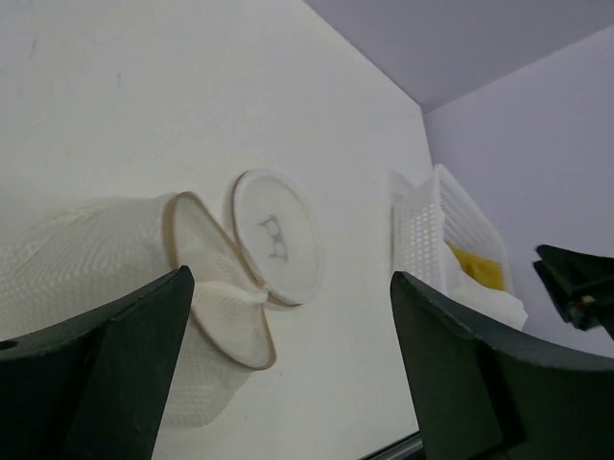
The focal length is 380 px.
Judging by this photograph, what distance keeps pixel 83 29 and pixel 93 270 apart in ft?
0.825

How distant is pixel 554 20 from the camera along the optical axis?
0.723 meters

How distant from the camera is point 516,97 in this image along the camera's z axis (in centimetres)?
84.7

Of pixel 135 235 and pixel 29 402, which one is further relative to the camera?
pixel 135 235

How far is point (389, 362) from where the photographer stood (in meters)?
0.552

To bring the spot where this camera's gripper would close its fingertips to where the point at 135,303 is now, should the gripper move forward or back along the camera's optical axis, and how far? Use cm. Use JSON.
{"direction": "back", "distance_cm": 4.5}

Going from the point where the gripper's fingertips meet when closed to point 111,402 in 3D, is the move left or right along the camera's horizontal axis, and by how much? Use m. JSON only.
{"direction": "left", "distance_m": 0.041}

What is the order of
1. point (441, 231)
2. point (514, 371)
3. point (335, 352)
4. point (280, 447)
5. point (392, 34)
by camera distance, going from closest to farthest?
point (514, 371)
point (280, 447)
point (335, 352)
point (441, 231)
point (392, 34)

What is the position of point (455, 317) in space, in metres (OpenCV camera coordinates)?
(0.038, 0.022, 0.095)

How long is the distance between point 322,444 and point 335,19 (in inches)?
26.69

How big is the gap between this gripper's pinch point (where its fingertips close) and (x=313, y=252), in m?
0.334

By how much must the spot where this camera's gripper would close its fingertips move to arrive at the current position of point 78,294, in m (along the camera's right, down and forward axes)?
(-0.117, 0.016, 0.051)

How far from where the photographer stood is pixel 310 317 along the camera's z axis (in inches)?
17.73

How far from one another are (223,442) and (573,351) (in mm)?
325

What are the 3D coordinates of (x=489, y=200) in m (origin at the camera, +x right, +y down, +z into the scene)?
(0.421, -0.073, 0.854)

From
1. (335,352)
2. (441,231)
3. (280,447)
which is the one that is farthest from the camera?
(441,231)

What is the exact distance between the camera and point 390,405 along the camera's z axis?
530 millimetres

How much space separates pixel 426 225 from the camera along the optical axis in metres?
0.586

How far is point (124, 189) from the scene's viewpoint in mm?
318

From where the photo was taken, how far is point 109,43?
13.47 inches

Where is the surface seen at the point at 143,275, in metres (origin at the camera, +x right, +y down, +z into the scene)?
(-0.084, 0.022, 0.193)

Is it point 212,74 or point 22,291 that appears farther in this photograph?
point 212,74

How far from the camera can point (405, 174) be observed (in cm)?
76.8

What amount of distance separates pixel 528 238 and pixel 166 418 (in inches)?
30.53

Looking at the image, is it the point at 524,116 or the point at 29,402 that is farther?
the point at 524,116

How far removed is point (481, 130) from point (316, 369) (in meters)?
0.733

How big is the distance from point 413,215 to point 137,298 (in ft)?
1.856
